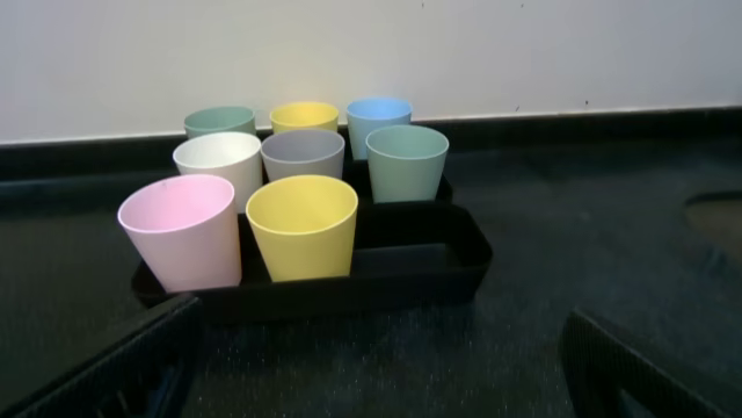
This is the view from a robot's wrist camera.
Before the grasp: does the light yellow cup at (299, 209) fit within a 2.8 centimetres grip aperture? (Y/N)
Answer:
N
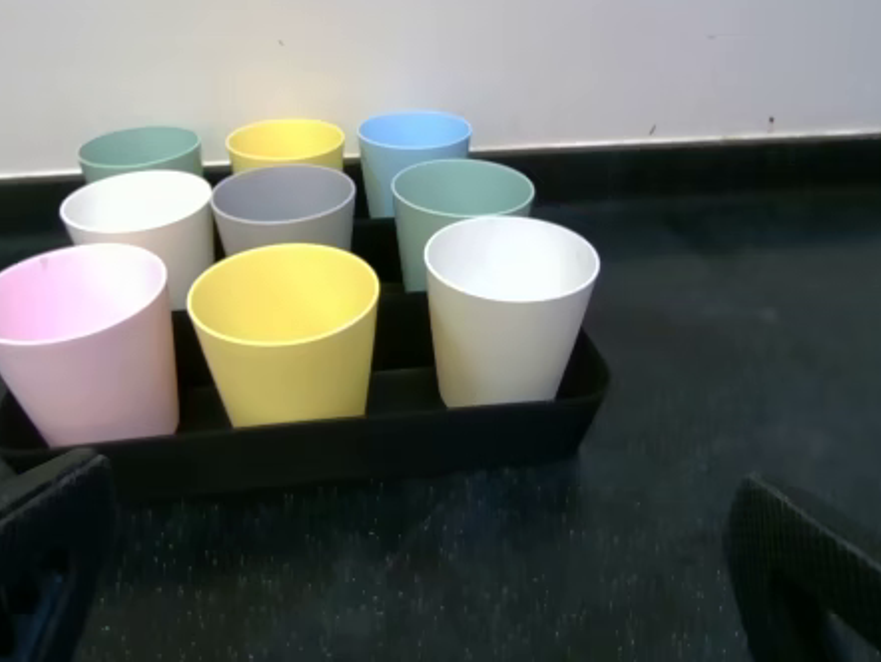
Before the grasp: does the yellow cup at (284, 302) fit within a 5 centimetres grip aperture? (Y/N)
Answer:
N
